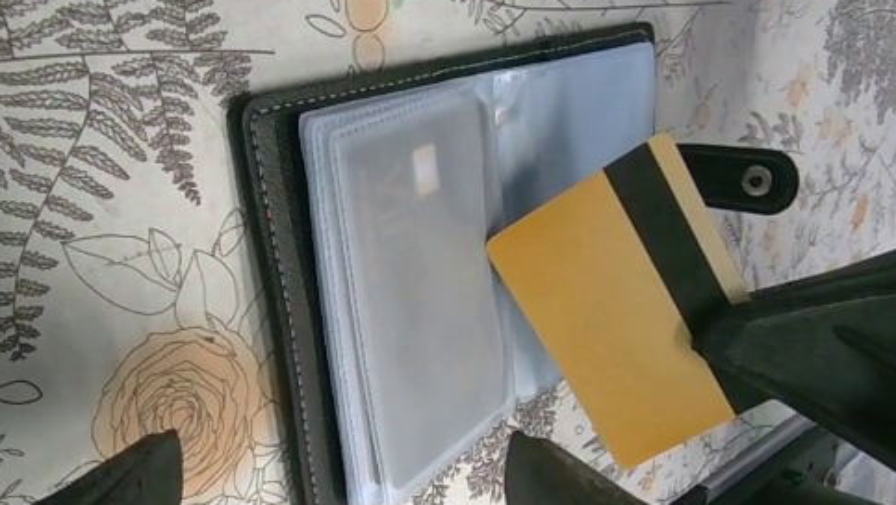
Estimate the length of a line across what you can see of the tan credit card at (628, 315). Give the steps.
Physical span ≈ 5.2 cm
Endpoints: (556, 360), (727, 256)
Span in pixels = √((727 - 556)² + (360 - 256)²) = 200 px
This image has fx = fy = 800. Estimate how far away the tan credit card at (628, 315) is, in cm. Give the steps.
Distance = focal length × physical span / span in pixels = 800 × 5.2 / 200 = 20.8 cm
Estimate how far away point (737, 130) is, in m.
0.316
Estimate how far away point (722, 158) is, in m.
0.259
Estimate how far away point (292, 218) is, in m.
0.167
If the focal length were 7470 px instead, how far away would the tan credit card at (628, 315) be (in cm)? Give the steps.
Distance = focal length × physical span / span in pixels = 7470 × 5.2 / 200 = 194.2 cm
